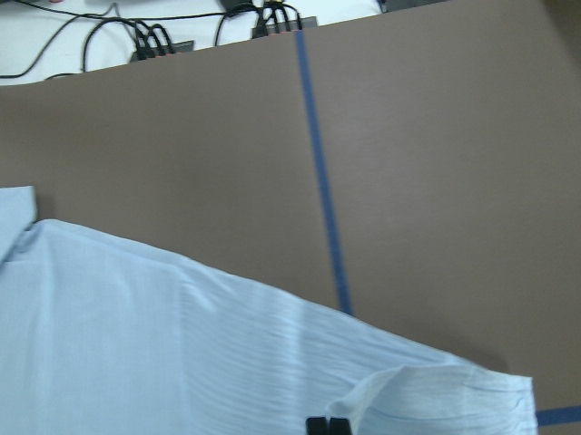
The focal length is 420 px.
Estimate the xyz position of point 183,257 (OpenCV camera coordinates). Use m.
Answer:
(-0.096, 0.037, 0.375)

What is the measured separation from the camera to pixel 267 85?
0.437m

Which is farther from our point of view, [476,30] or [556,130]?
[476,30]

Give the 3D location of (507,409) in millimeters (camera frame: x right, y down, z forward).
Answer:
(140, 126, 271)

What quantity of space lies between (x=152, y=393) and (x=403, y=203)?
26.1 centimetres

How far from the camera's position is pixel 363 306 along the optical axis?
1.112ft

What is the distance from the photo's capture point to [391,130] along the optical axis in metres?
0.397

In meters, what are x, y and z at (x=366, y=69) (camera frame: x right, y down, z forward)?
(0.076, -0.150, 0.428)

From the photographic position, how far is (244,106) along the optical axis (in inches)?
16.95

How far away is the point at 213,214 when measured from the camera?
15.30 inches

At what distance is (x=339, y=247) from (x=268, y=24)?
0.335m

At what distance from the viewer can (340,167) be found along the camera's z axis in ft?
1.279

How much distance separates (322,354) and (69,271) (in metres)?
0.243

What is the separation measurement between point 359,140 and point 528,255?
17.4cm

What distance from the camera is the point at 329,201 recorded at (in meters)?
0.378

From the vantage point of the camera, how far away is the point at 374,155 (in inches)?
15.35

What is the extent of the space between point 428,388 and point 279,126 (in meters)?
0.267

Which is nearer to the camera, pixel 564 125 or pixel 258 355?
pixel 258 355

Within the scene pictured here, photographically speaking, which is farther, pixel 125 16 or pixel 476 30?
pixel 125 16

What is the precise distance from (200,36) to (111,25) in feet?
0.508

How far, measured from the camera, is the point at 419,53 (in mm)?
427

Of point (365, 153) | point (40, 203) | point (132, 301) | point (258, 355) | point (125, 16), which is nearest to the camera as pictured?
point (258, 355)

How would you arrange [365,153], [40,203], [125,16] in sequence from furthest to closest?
[125,16] → [40,203] → [365,153]
